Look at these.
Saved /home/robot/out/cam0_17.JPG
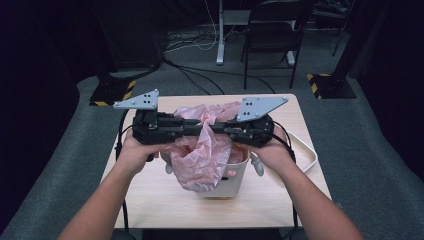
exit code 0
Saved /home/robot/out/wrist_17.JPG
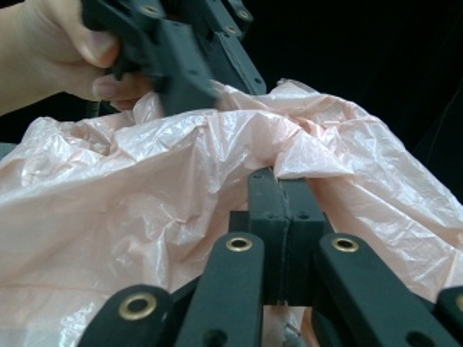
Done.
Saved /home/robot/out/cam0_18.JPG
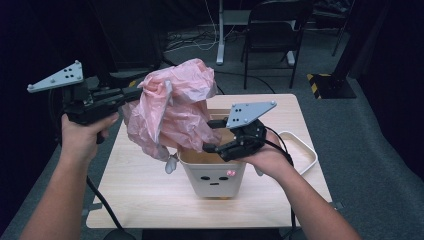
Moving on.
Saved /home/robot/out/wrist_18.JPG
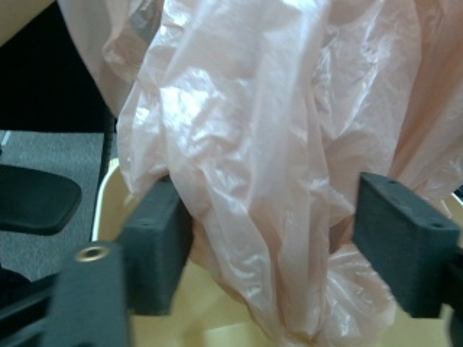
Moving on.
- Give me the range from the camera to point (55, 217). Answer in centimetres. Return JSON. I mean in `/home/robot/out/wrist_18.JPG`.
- {"value_cm": 39.0}
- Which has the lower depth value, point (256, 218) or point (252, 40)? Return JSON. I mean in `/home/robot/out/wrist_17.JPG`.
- {"value": "point (256, 218)"}
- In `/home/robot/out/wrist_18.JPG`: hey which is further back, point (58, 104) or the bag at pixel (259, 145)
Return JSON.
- {"value": "point (58, 104)"}
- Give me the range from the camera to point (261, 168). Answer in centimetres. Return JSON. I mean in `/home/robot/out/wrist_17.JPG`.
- {"value_cm": 12.5}
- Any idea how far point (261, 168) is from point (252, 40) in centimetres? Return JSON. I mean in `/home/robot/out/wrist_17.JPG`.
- {"value_cm": 127.8}
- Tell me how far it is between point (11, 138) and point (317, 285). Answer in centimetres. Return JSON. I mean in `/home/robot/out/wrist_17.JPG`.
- {"value_cm": 162.8}
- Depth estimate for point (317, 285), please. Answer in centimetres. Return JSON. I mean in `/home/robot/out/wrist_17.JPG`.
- {"value_cm": 8.1}
